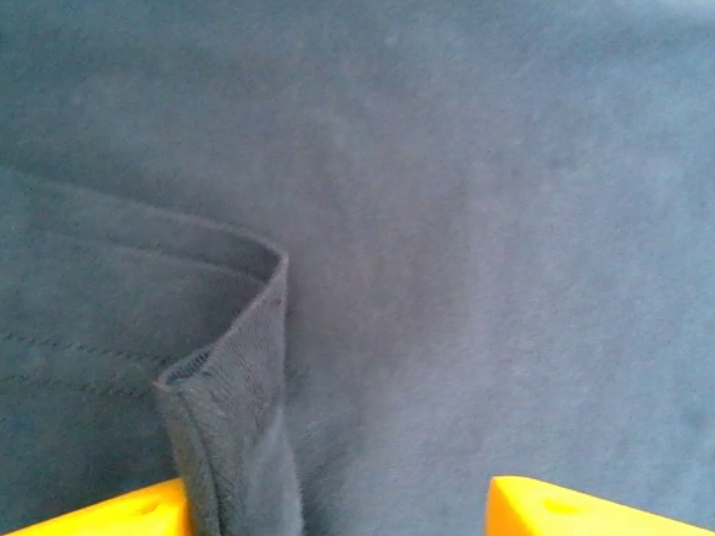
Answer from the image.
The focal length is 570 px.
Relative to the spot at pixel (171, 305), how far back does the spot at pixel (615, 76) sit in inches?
The spot at pixel (615, 76) is 2.1 in farther back.
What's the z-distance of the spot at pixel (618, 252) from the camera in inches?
About 6.3 in.
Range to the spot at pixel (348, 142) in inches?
Maybe 4.8 in.
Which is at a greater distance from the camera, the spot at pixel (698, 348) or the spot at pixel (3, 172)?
The spot at pixel (698, 348) is the more distant one.
